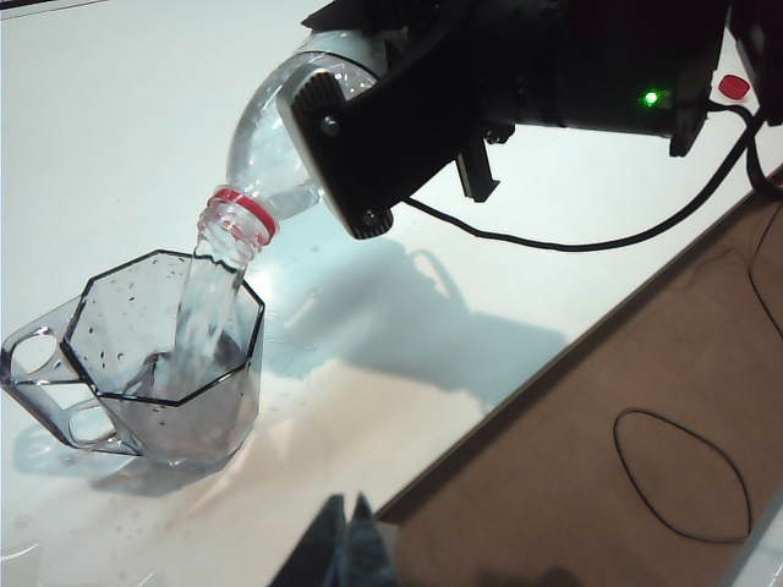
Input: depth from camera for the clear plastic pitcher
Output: approximately 260 mm
